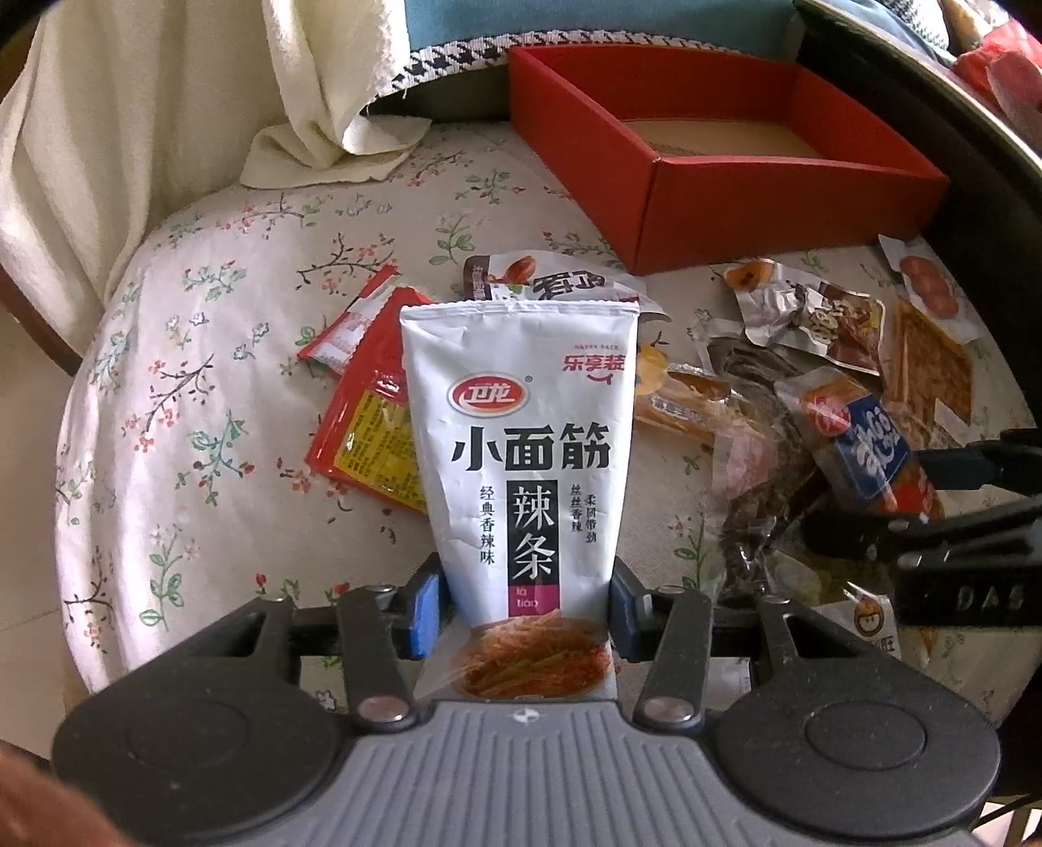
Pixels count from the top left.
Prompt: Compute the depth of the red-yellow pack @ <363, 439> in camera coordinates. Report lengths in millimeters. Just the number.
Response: 175

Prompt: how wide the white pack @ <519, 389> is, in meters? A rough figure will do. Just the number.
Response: 0.05

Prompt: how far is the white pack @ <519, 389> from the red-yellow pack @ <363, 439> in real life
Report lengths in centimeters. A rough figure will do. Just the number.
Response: 9

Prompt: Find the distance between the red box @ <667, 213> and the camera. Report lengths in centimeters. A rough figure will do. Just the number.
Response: 19

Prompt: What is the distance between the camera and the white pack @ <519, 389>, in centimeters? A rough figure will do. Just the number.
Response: 10

